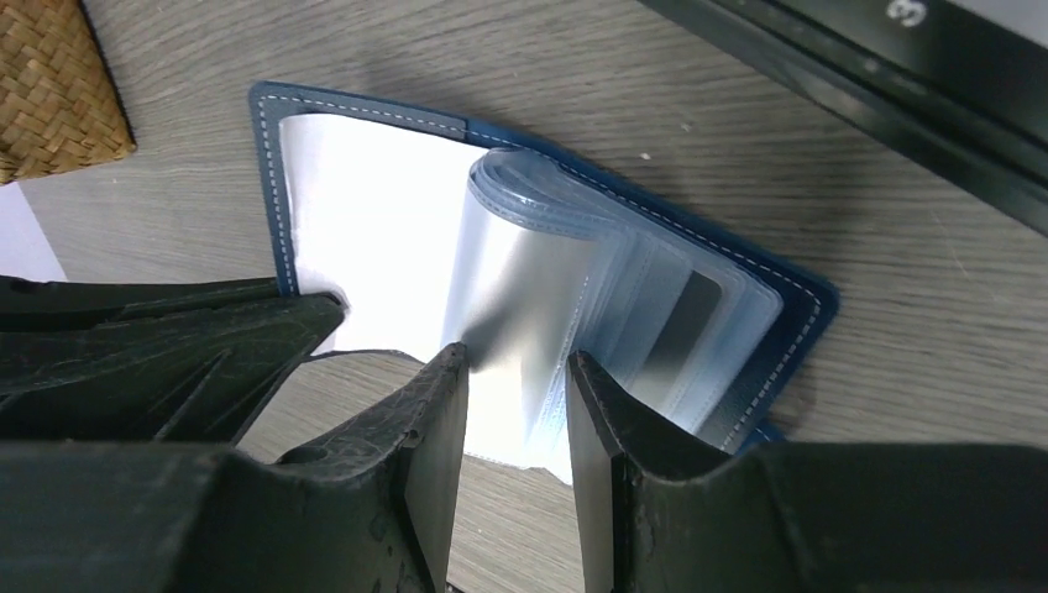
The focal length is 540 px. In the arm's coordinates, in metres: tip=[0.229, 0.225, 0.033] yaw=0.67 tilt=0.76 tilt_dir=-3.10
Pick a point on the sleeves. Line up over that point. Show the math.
Sleeves: pixel (543, 273)
Going straight down, the gripper lands at: (519, 356)
Error right in the picture ≈ 0.008 m
Error up in the picture ≈ 0.028 m
Picture right, in the arm's axes = (cos(yaw), sin(yaw)) = (cos(0.67), sin(0.67)) = (0.784, 0.621)
Picture up, in the arm's axes = (-sin(yaw), cos(yaw)) = (-0.621, 0.784)
Move = error right · picture right + error up · picture up = 0.008 · (0.784, 0.621) + 0.028 · (-0.621, 0.784) = (-0.011, 0.027) m
New position = tip + move = (0.229, 0.225) + (-0.011, 0.027) = (0.218, 0.252) m
Length of the move = √((-0.011)² + 0.027²) = 0.029 m
Lined up already (within 0.02 m)? 0.029 ≥ 0.02, so no
